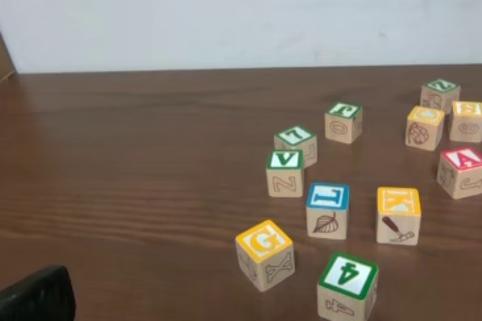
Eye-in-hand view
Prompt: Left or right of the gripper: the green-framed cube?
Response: That's right.

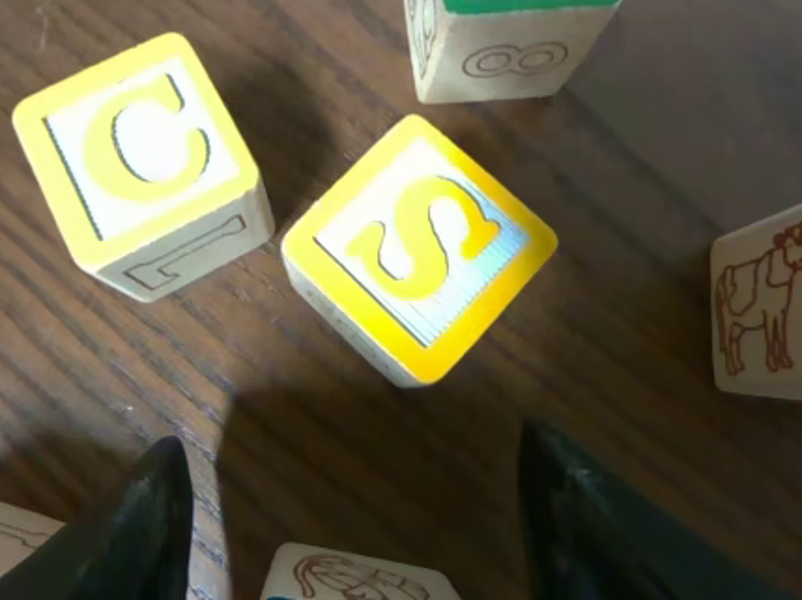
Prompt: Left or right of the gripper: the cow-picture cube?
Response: That's right.

